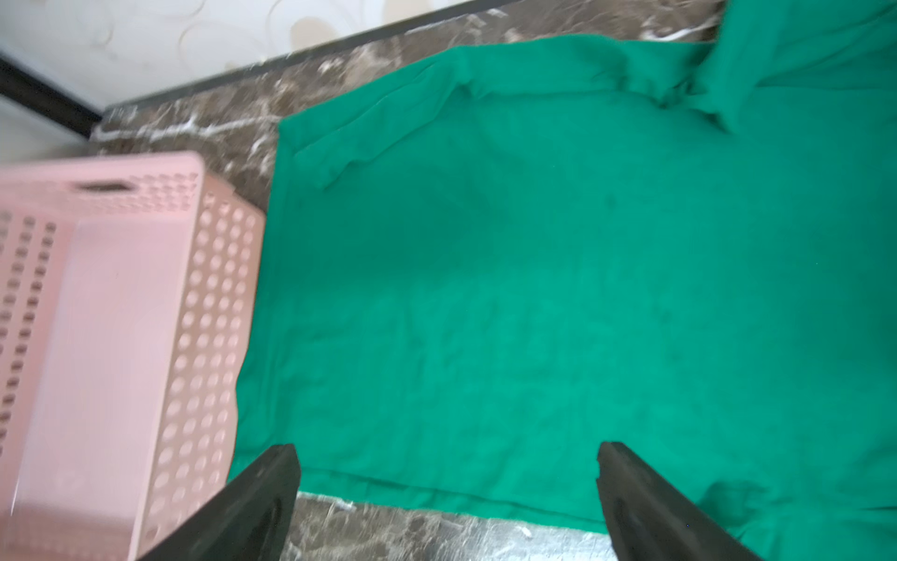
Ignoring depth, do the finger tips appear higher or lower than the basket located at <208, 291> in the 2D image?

In the 2D image, the finger tips appear lower than the basket located at <208, 291>.

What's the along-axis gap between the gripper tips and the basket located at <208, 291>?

156 millimetres in the pointing direction.

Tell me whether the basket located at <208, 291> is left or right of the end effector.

It's left for the basket located at <208, 291>.

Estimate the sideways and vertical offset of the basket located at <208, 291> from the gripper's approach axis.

It's 187 millimetres to the left and 31 millimetres down.

